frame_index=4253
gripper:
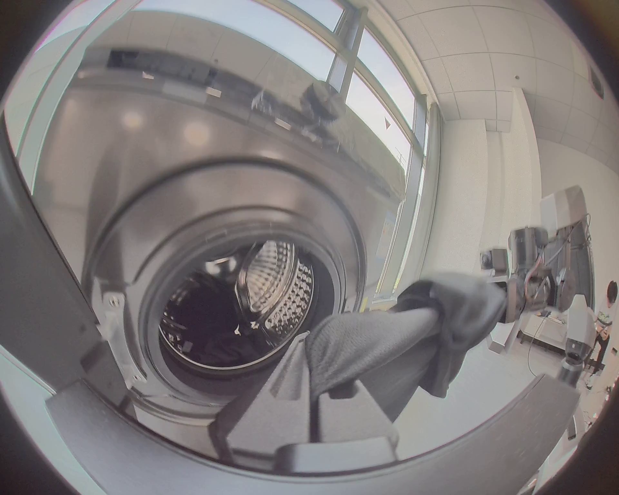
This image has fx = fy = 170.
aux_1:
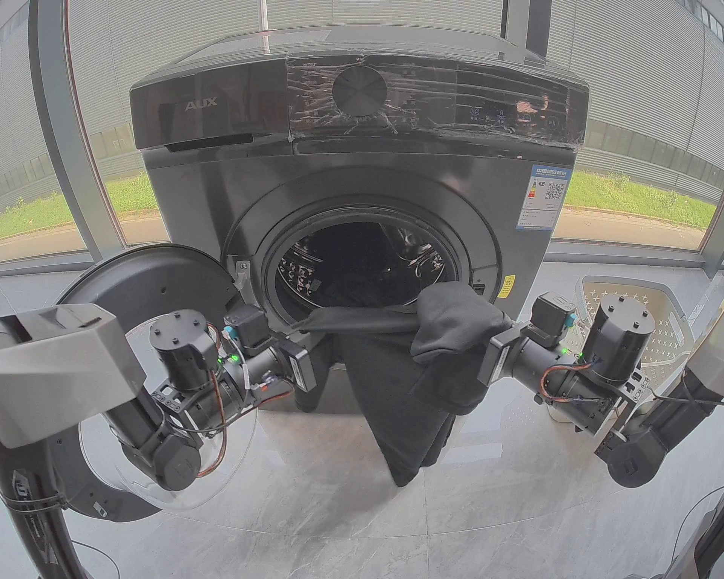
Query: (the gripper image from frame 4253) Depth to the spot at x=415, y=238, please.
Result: 187.7 centimetres
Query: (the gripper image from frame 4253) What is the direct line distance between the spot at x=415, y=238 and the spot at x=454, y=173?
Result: 112.9 centimetres
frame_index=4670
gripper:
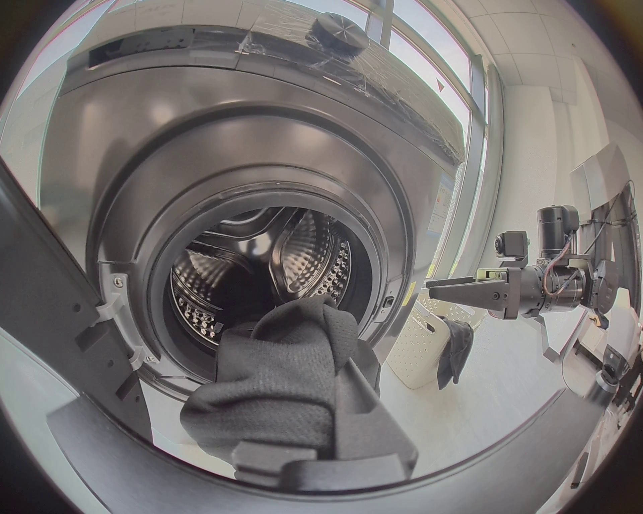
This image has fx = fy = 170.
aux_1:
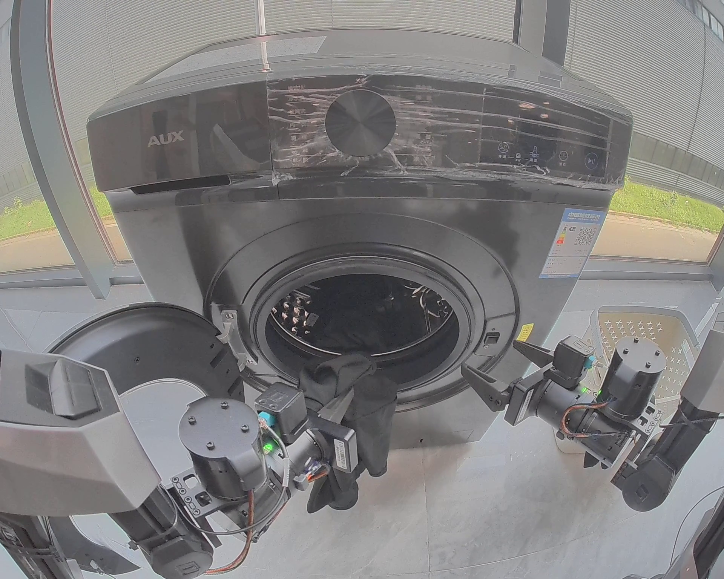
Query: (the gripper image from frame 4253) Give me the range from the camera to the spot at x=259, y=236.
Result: 18.3 centimetres
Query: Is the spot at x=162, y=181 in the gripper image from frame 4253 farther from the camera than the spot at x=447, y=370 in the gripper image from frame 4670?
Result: no
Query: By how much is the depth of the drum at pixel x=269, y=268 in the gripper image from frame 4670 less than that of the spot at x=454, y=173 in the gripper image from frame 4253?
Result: 124.3 centimetres
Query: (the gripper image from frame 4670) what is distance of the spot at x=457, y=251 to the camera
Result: 161.6 centimetres
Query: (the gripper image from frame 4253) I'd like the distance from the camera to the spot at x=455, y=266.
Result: 172.9 centimetres
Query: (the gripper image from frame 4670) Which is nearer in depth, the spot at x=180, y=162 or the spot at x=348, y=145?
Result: the spot at x=180, y=162
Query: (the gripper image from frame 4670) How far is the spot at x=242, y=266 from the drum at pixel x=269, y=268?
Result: 7.5 centimetres
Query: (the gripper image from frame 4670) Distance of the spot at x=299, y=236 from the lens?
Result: 51.3 centimetres
